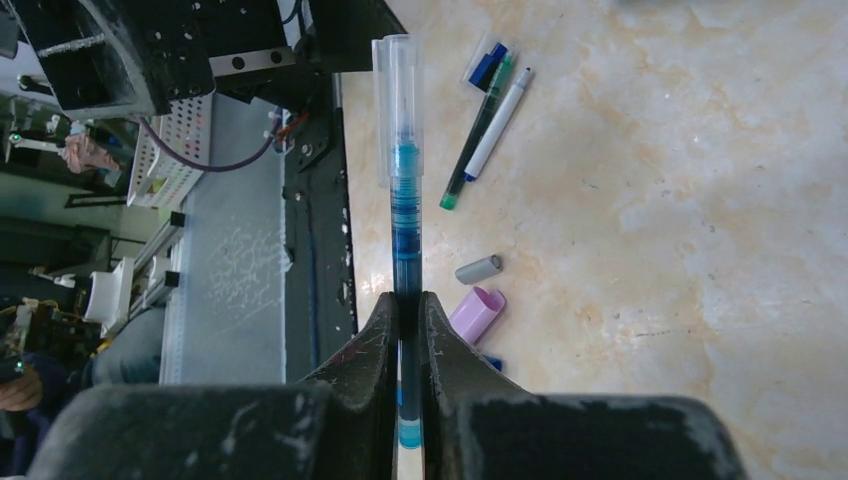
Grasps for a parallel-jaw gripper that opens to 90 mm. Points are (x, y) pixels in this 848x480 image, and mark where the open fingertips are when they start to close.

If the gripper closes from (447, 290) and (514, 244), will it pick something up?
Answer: Yes

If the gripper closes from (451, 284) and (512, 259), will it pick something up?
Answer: Yes

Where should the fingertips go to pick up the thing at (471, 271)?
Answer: [[451, 276], [512, 265]]

